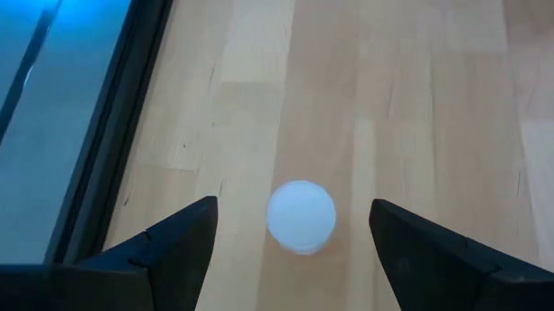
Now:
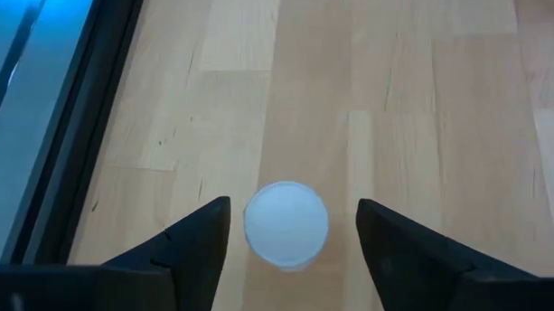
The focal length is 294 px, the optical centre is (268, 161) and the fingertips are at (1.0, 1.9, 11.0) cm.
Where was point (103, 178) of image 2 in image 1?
[133, 176]
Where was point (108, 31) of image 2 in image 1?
[140, 39]
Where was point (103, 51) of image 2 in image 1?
[135, 59]
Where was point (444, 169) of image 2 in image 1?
[438, 172]
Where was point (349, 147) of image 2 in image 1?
[354, 151]
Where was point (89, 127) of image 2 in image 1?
[122, 130]
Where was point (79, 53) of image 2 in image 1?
[115, 60]
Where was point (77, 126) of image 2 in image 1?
[112, 129]
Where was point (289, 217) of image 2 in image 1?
[305, 209]
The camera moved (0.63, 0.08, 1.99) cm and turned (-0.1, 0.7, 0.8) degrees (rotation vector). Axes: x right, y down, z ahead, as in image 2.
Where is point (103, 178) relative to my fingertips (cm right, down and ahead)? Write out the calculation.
Match in image 1: (133, 176)
Lens distortion: small
Without the rotation = (133, 176) rotated by (0.1, -0.7, -0.8) degrees = (129, 177)
Parallax in x = 129 - 103 = 26 px
Pixels from centre = 129 - 268 = -139 px
Depth = (focal length · move right - pixels from centre · move ahead) / parallax = (294 · 0.63 - (-139) · 1.99) / 26 = (185.22 - (-276.61)) / 26 = 461.83 / 26 = 17.8 cm
Right of the camera = (x - centre x) · depth / focal length = (103 - 268) · 17.8 / 294 = -10.0 cm
Down from the camera = (y - centre y) · depth / focal length = (178 - 161) · 17.8 / 294 = 1.0 cm
From the fingertips = (right, down, depth) - fingertips = (-10.0, 1.0, 17.8) - (1.0, 1.9, 11.0) = (-11.0, -0.9, 6.8) cm
Would closing now pinch that exact spot? no
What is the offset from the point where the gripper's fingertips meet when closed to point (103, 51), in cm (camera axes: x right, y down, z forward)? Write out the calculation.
Match in image 1: (135, 59)
Lens distortion: small
Without the rotation = (135, 59) rotated by (0.1, -0.7, -0.8) degrees = (129, 60)
Parallax in x = 129 - 103 = 26 px
Pixels from centre = 129 - 268 = -139 px
Depth = (focal length · move right - pixels from centre · move ahead) / parallax = (294 · 0.63 - (-139) · 1.99) / 26 = (185.22 - (-276.61)) / 26 = 461.83 / 26 = 17.8 cm
Right of the camera = (x - centre x) · depth / focal length = (103 - 268) · 17.8 / 294 = -10.0 cm
Down from the camera = (y - centre y) · depth / focal length = (51 - 161) · 17.8 / 294 = -6.7 cm
From the fingertips = (right, down, depth) - fingertips = (-10.0, -6.7, 17.8) - (1.0, 1.9, 11.0) = (-11.0, -8.6, 6.8) cm
Would closing now pinch that exact spot? no
